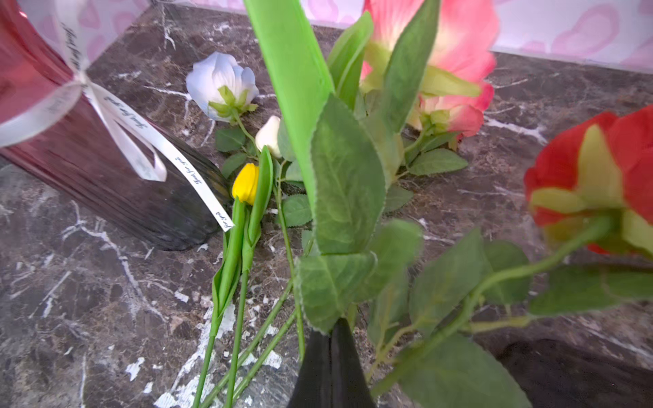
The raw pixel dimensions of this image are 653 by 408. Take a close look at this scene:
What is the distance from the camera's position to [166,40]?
0.437m

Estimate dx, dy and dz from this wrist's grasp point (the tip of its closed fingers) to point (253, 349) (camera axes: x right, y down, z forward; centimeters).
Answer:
(-6.8, 7.8, 12.2)

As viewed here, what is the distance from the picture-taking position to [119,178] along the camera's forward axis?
0.165 m

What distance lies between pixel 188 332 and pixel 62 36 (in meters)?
0.232

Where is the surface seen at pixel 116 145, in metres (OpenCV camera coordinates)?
(-0.138, -0.037, 0.152)

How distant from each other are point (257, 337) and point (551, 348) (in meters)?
0.255

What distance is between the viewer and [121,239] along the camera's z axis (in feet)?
0.926

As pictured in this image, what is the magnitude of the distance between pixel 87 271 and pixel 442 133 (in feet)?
1.431

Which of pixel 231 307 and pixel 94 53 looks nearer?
pixel 231 307

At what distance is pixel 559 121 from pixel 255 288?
0.395 m

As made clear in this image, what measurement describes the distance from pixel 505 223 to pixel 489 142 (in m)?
0.096

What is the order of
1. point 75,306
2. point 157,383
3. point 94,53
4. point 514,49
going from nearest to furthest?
point 157,383, point 75,306, point 514,49, point 94,53

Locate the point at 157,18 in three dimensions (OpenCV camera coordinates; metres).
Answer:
(-0.344, -0.359, 0.471)

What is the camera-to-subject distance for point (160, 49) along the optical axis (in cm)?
42.9

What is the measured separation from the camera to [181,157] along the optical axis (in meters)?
0.178

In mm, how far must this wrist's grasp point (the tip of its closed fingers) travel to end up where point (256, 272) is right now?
169

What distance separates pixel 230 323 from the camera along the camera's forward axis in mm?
230

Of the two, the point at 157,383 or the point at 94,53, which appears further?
the point at 94,53

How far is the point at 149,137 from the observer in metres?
0.164

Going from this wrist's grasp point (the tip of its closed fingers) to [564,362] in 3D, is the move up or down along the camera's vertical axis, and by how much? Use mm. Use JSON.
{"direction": "down", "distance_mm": 68}

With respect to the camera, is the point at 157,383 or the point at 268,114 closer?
the point at 157,383

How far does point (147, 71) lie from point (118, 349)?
414 millimetres

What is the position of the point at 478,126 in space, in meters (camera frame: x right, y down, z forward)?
(0.161, -0.076, 0.238)

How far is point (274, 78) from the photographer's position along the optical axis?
8.7cm

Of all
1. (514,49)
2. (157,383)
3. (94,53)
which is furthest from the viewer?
(94,53)

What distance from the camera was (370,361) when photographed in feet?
0.664

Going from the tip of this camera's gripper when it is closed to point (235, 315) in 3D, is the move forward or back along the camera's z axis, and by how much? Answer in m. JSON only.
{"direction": "forward", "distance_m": 0.137}
